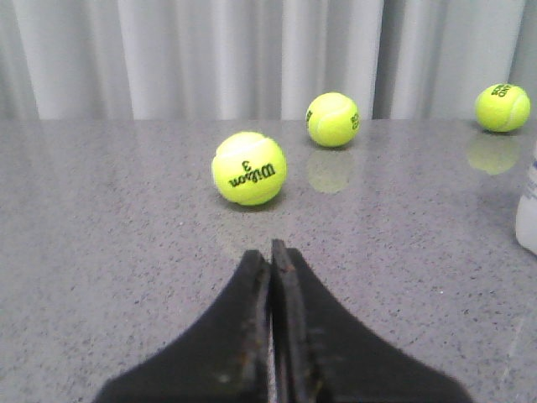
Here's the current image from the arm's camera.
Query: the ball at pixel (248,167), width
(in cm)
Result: Approximately 7cm.
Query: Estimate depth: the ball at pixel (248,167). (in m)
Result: Depth: 0.35m.
